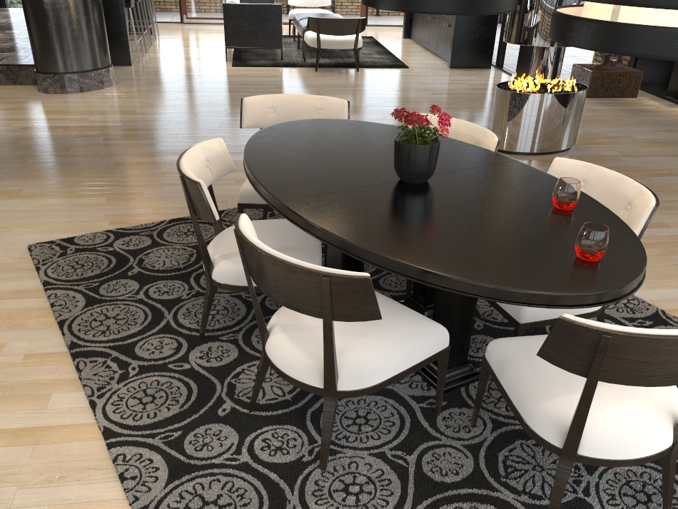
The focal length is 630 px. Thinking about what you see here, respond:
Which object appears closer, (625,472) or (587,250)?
(587,250)

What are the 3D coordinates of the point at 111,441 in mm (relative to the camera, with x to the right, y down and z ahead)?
(-832, 682, 2250)

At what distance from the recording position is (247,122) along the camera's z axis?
12.3 ft

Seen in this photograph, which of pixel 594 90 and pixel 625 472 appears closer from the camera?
pixel 625 472

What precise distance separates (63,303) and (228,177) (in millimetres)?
2049

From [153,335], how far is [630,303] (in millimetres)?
2426

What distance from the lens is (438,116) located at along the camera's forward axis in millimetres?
2530

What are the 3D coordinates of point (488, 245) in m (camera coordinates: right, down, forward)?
(0.49, -0.03, 2.08)

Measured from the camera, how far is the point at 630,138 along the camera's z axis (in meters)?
6.28

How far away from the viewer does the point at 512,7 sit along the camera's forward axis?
87.0 inches

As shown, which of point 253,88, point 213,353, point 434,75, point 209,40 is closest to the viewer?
point 213,353

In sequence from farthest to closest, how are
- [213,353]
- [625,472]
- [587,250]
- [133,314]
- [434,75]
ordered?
[434,75]
[133,314]
[213,353]
[625,472]
[587,250]

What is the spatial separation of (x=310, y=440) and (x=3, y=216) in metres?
2.90

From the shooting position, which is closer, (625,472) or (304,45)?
(625,472)

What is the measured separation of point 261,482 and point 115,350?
1.05 metres

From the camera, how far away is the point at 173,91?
7.53 m

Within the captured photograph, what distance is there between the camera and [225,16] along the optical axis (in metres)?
9.08

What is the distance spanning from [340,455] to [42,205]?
308cm

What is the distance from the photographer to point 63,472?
6.98 ft

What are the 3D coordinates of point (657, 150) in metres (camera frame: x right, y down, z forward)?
(2.93, -0.95, 5.93)

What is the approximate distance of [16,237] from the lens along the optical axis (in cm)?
383

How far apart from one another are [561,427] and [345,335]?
0.76m

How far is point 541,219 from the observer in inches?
90.5
